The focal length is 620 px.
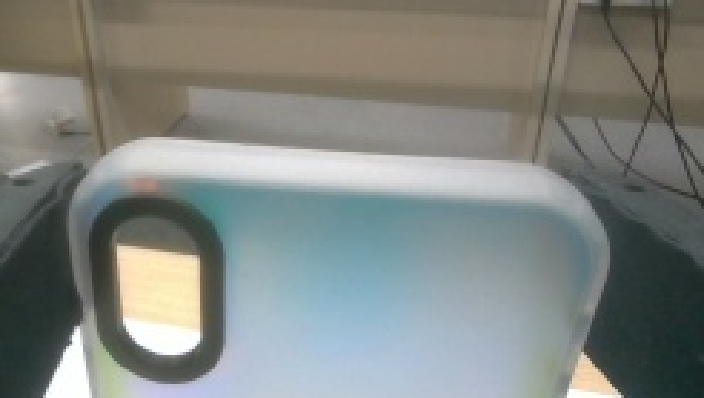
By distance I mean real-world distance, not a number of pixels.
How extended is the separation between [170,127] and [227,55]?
0.644m

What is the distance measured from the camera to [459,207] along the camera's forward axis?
0.260ft

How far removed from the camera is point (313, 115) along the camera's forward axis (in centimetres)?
234.0

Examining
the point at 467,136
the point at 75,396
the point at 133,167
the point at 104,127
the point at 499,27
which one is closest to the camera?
the point at 133,167

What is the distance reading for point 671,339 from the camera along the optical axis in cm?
8.8

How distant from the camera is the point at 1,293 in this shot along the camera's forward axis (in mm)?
70

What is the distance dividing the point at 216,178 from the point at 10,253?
2.7 centimetres

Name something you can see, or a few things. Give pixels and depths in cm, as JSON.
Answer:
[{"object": "translucent phone case", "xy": [370, 327], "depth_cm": 8.6}]

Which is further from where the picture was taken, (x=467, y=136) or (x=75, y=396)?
(x=467, y=136)

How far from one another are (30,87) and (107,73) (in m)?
1.096

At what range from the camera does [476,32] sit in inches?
60.01

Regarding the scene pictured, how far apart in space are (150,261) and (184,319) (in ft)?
0.254

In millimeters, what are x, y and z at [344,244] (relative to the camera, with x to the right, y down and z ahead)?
(-1, 6, 81)

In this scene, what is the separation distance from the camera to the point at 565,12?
56.85 inches

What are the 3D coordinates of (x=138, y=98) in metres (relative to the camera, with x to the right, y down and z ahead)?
(-0.677, -0.317, 1.888)

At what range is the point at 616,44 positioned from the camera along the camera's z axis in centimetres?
146.1

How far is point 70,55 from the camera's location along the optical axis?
1.636 metres

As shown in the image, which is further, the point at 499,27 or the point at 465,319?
the point at 499,27
